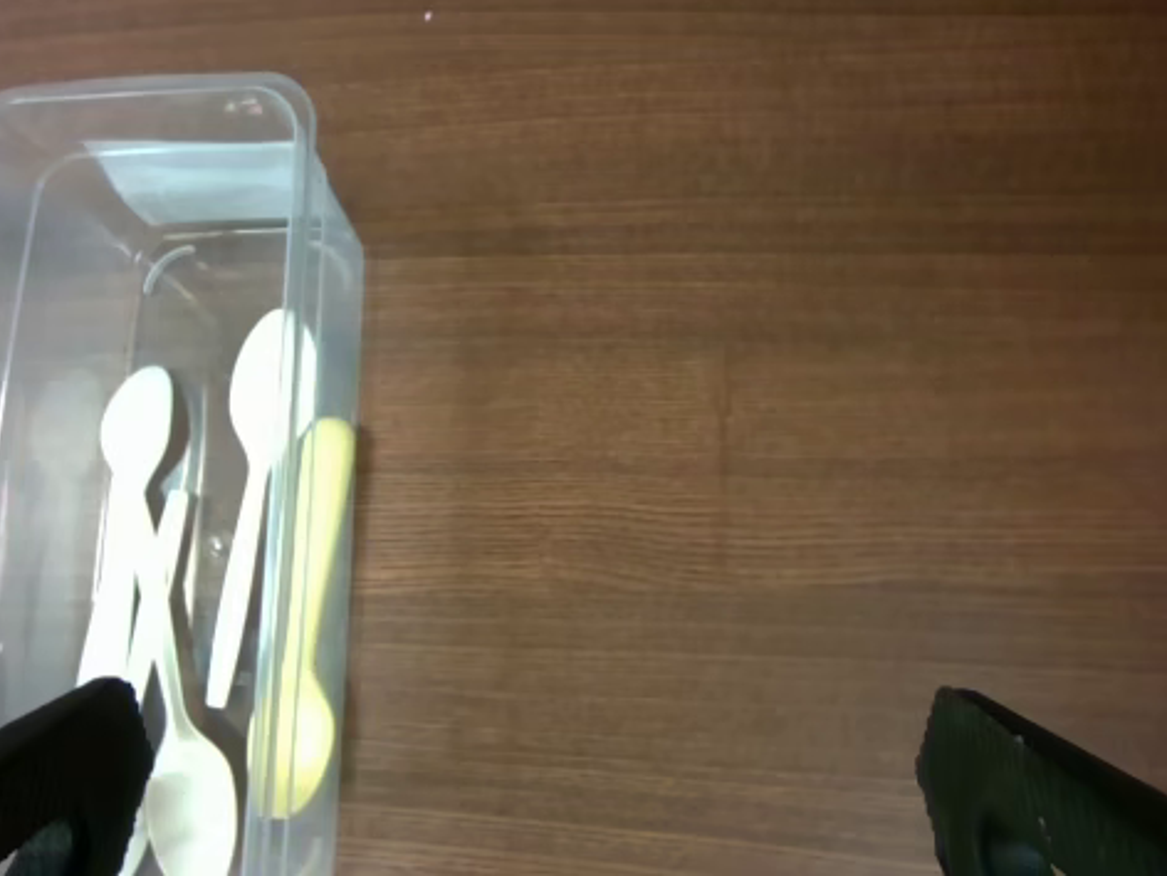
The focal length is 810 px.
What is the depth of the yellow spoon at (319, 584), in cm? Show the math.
True size: about 15.3 cm
Opposite edges: (277, 817), (348, 428)
Apparent size = sqrt((348 - 277)^2 + (817 - 428)^2) = 395 px
Distance = focal length * true size / apparent size = 810 * 15.3 / 395 = 31.4 cm
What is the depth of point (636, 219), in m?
0.36
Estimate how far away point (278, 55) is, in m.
0.40
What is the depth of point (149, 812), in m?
0.32
